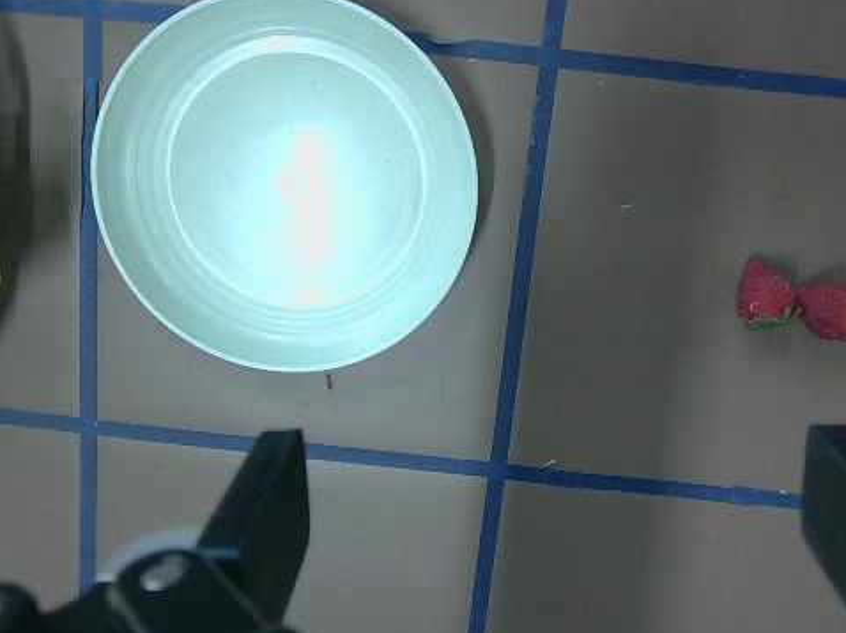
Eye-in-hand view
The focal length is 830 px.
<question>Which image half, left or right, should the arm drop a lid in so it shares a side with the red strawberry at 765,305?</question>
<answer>Right</answer>
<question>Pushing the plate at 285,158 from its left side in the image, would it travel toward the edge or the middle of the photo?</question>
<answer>The middle</answer>
